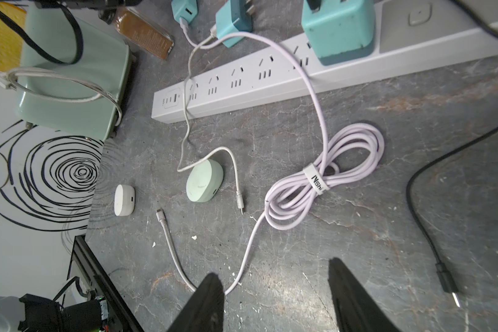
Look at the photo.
Input: What forward advance puts the fingertips level with the loose plug at <241, 207>?
A) 160 mm
B) 254 mm
C) 100 mm
Output: A
Input: In the left-right direction, how far is the loose plug at <241, 207> from the fingers?
A) 43 mm right
B) 43 mm left
Output: B
